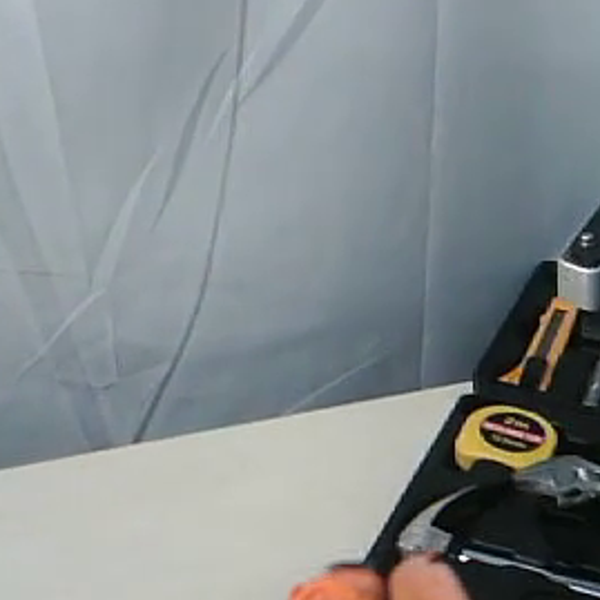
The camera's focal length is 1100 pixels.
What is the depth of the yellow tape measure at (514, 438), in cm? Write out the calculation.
Actual span ≈ 6.2 cm
Edge pixels: (458, 438), (556, 438)
Span in the image = 556 - 458 = 98 px
Distance = focal length · actual span / span in the image = 1100 · 6.2 / 98 = 69.6 cm
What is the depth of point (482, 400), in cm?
72.7
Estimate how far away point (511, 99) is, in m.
0.82
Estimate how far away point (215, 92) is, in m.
0.73
